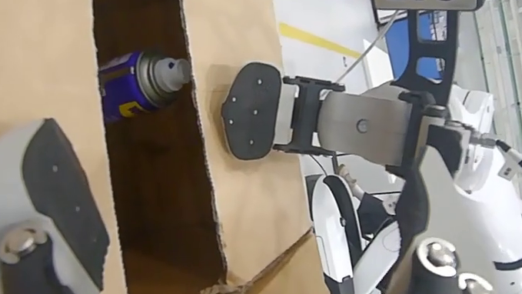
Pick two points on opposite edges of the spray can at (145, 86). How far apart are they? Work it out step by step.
Physical size ≈ 4.0 cm
Edges: (136, 52), (152, 110)
Size in the image = √((152 − 136)² + (110 − 52)²) = 60 px
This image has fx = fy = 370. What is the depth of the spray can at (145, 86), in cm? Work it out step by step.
Distance from the camera = focal length × physical size / size in the image = 370 × 4.0 / 60 = 24.7 cm
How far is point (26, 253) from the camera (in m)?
0.071
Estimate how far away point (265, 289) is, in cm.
21.1
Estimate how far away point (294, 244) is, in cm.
27.2
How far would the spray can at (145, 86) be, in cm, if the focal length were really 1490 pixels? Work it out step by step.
Distance from the camera = focal length × physical size / size in the image = 1490 × 4.0 / 60 = 99.3 cm
